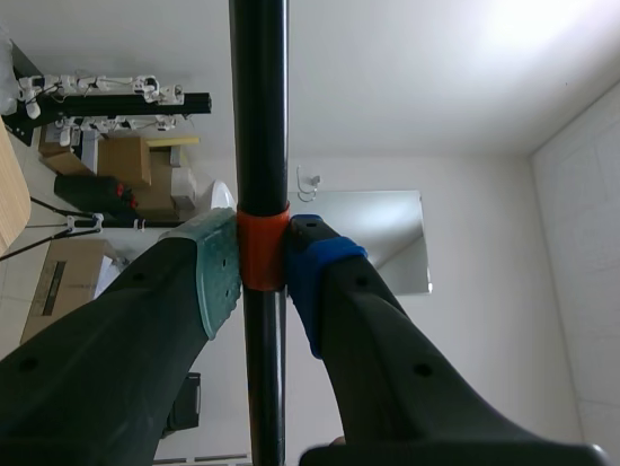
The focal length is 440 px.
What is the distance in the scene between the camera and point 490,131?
2.34m

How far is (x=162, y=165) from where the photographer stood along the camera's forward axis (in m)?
2.33

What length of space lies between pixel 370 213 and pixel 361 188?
15.7cm

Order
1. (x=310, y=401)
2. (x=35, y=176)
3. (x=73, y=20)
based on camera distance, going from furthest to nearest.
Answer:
1. (x=310, y=401)
2. (x=35, y=176)
3. (x=73, y=20)

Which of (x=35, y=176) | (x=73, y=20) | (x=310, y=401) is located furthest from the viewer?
(x=310, y=401)

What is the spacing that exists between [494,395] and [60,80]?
2.50 meters

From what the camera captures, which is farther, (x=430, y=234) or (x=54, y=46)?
(x=430, y=234)

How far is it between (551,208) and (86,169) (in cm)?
245.0

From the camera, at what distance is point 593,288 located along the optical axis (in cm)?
214.3

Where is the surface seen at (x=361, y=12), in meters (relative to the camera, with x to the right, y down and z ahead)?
(0.175, -0.750, 1.471)

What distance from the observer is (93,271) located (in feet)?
6.20

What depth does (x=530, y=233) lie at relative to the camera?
2581 millimetres

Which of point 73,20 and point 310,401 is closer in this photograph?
point 73,20

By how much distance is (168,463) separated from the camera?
1983mm

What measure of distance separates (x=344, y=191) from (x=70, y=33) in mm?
1597

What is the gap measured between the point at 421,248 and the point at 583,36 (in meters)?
1.33

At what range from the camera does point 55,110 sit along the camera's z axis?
165.7 centimetres

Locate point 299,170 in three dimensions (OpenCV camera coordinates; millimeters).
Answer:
(-65, -372, 2631)

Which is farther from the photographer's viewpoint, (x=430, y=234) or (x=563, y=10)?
(x=430, y=234)

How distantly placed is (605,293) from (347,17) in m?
1.71

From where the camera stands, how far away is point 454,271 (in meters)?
2.53

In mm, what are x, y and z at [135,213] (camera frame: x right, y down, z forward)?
(-911, -101, 2291)

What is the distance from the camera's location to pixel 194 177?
2534mm
